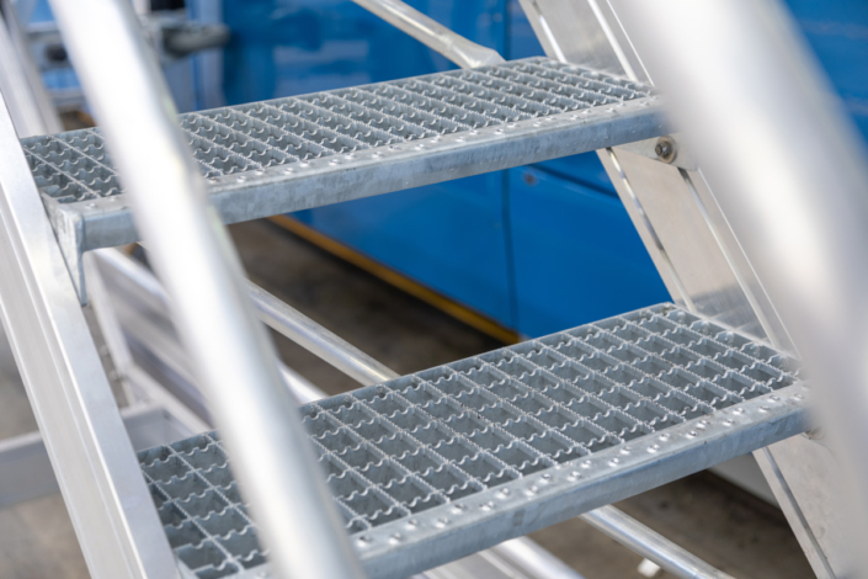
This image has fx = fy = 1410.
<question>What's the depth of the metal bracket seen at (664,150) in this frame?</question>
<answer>approximately 1.55m</answer>
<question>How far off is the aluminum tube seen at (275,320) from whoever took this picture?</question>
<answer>approximately 1.83m</answer>
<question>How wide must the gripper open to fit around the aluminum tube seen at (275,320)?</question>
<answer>approximately 0.03m</answer>
